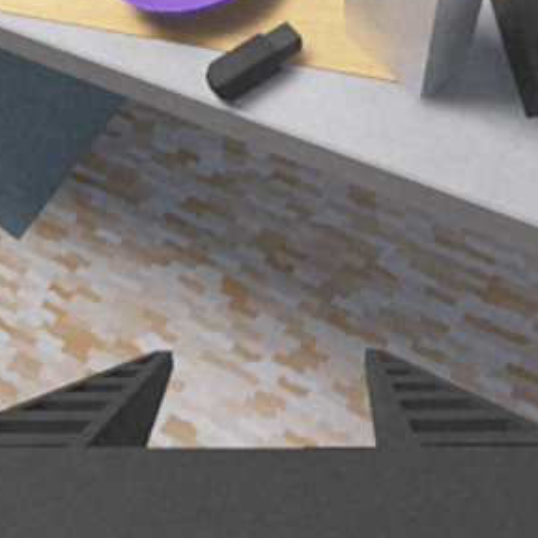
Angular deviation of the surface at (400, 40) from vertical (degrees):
0°
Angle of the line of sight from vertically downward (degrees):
25°
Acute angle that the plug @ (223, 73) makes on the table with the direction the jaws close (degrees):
36°
